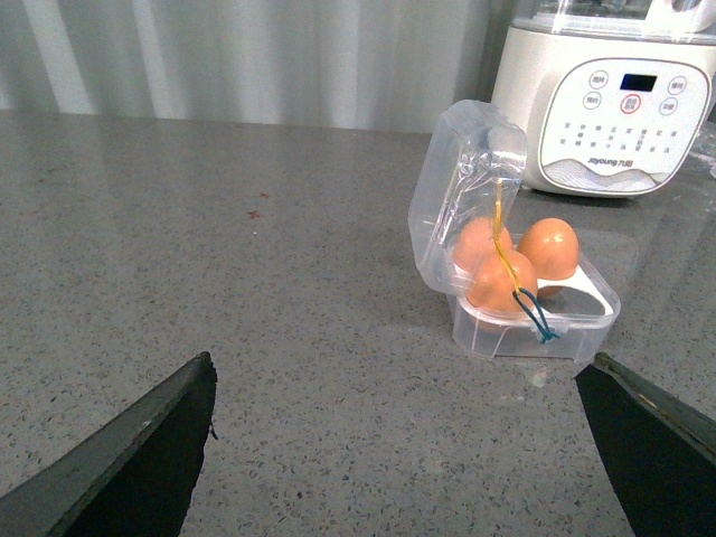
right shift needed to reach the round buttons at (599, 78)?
Yep

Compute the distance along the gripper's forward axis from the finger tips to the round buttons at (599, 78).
38.9 centimeters

